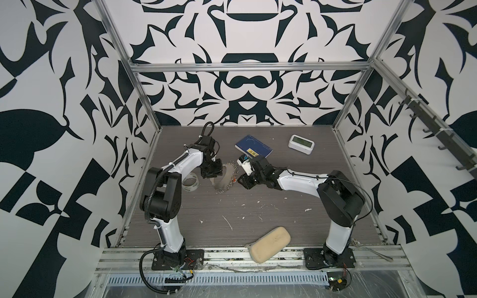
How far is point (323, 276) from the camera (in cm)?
72.4
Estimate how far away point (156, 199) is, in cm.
49.7
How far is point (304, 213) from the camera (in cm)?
88.2
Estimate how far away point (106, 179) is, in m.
0.801
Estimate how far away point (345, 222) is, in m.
0.492
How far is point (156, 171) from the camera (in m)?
0.510
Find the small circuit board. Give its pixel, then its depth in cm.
(337, 281), 71.9 cm
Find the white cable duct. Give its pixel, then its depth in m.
(285, 277), 0.719 m
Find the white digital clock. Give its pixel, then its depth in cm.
(306, 146), 107.2 cm
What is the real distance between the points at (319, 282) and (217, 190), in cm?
55.4
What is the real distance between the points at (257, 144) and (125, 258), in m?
0.821
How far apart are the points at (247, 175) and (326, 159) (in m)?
0.548
